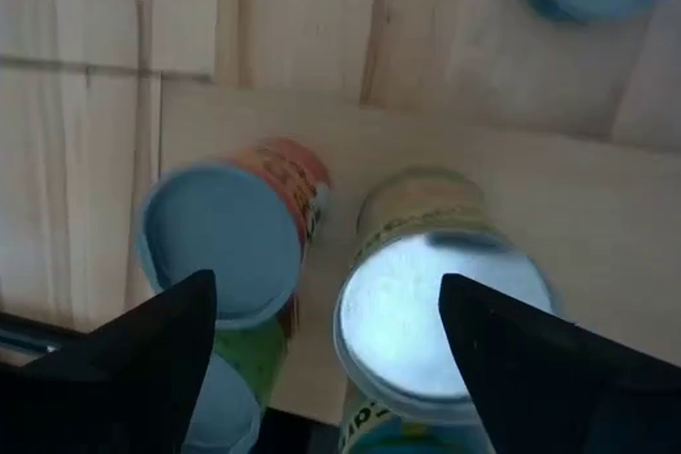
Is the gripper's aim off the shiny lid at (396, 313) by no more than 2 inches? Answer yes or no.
yes

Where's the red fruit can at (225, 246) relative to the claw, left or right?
That's left.

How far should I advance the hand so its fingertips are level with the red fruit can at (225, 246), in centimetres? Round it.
Approximately 5 centimetres.

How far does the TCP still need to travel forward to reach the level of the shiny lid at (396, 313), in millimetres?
The shiny lid at (396, 313): 22 millimetres.

